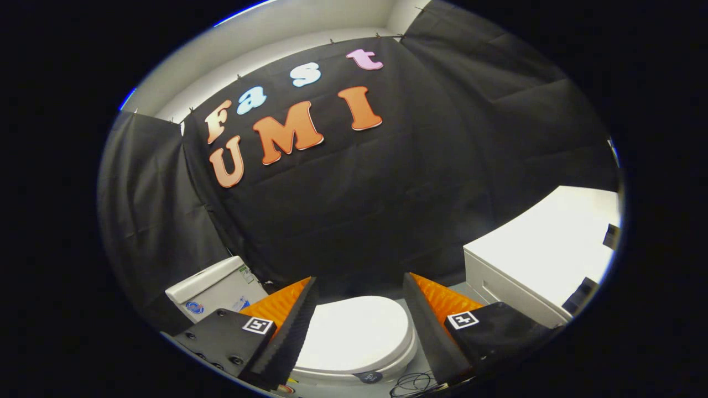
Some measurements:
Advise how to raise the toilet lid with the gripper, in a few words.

Lift gently from its free edge.

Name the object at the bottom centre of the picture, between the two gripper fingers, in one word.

Toilet

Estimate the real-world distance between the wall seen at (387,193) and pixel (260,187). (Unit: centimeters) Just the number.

77.0

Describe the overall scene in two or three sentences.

A fisheye view looks out past two black and orange gripper fingers toward a white toilet with its lid closed. White box-like furniture or fixtures stand on either side. Black cloth hangs behind them, with colourful letters spelling "Fast UMI" on it.

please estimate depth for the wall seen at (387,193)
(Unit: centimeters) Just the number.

97.1

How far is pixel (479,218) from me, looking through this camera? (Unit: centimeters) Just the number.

94.5

